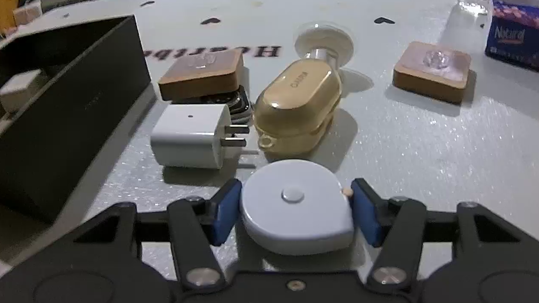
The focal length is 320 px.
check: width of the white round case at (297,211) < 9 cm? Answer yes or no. Yes.
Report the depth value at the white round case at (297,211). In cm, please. About 11.8 cm.
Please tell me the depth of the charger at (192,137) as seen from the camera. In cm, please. 17.3 cm, roughly.
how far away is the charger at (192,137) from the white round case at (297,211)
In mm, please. 84 mm or so.
